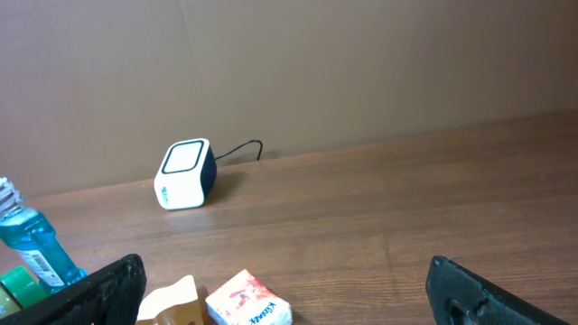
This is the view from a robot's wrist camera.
Query: Which image half, right or left, should the arm drop a lid in so it is on the other side from the green-lidded jar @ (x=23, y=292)?
Result: right
Query: Which way, right or left, should the robot turn its wrist to bring the green-lidded jar to the middle of the picture?
Result: left
Query: To set a cup down as far from the white barcode scanner as possible, which side of the image should it go on, left or right?
Result: right
Query: Does the white barcode scanner fail to be farther from the lens than the green-lidded jar?
Result: no
Query: Seen from the camera, is the motion right or left when the hand shifts sideways from where the blue liquid bottle @ (x=27, y=230) is to where the white barcode scanner is?
Result: right
Query: With only the camera's flash as light, would the white barcode scanner receive more flash light than the green-lidded jar?
Result: no
